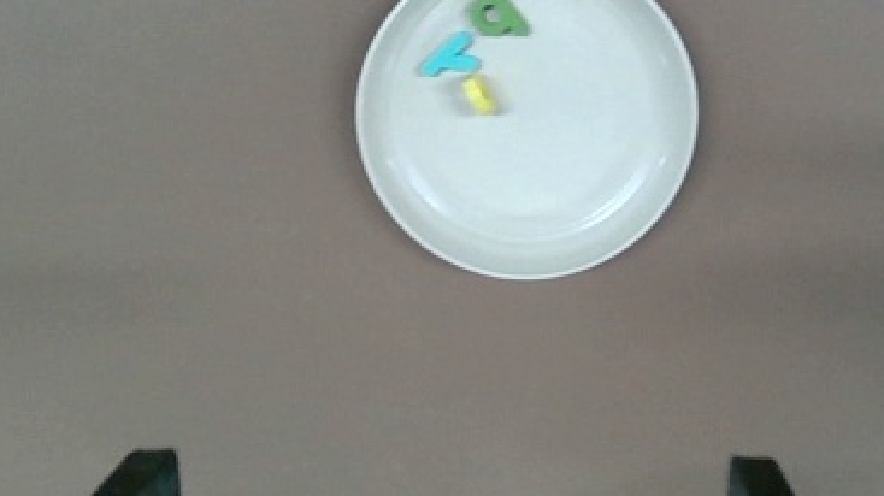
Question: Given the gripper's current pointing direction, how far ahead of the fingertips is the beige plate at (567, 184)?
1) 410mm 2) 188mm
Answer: 1

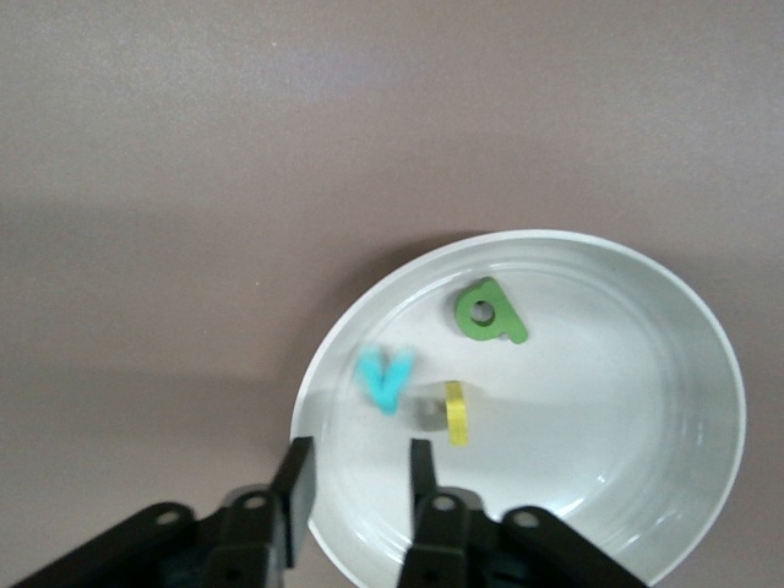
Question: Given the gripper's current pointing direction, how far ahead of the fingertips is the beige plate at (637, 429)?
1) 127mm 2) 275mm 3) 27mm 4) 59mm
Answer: 4

